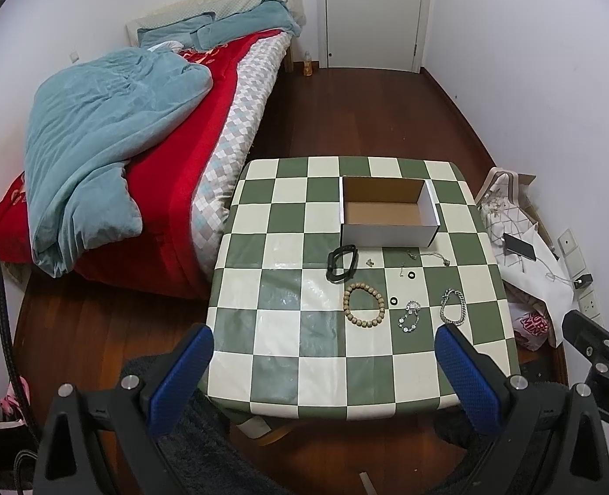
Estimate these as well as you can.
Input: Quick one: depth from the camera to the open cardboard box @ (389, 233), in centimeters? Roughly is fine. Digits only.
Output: 47
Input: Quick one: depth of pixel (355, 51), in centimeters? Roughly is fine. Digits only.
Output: 191
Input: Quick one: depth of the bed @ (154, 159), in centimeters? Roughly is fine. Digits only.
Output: 64
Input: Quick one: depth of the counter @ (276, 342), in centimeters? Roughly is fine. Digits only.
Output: 43
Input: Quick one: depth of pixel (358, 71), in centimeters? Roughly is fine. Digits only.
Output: 201
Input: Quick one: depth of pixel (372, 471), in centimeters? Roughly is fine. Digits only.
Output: 60
